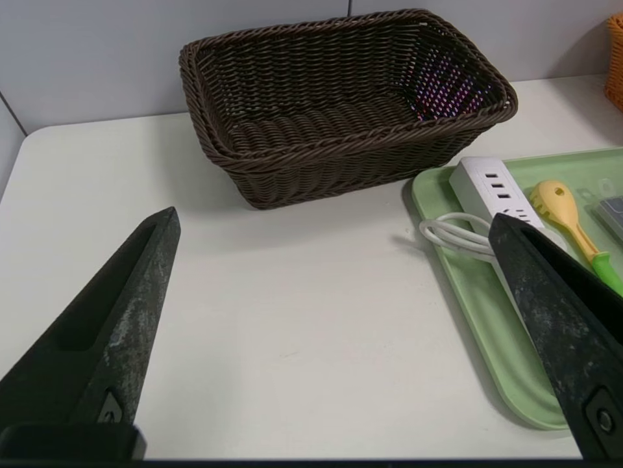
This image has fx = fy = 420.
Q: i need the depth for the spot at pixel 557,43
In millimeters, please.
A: 552mm
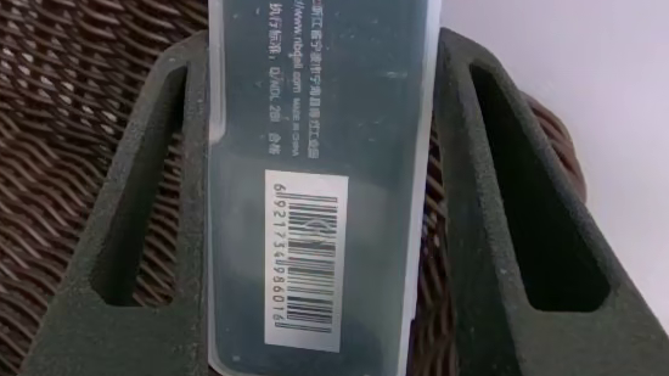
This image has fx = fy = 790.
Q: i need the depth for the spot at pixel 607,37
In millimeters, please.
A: 222mm
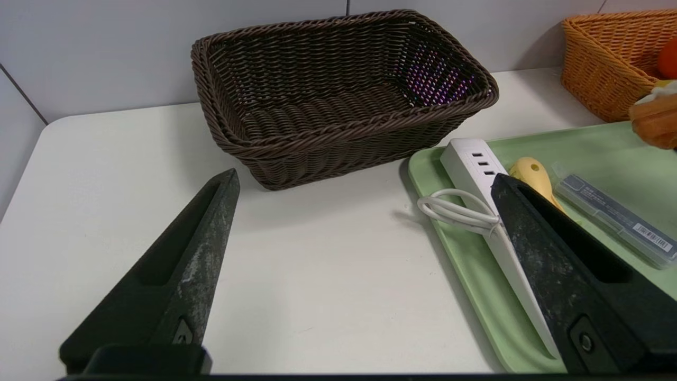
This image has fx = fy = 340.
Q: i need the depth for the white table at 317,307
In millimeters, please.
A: 299mm
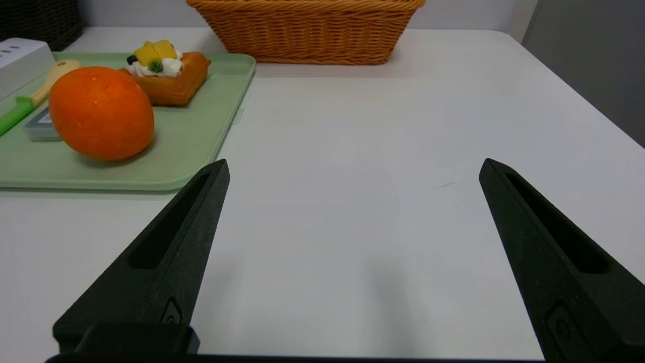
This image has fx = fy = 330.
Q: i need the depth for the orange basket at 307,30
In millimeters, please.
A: 409mm
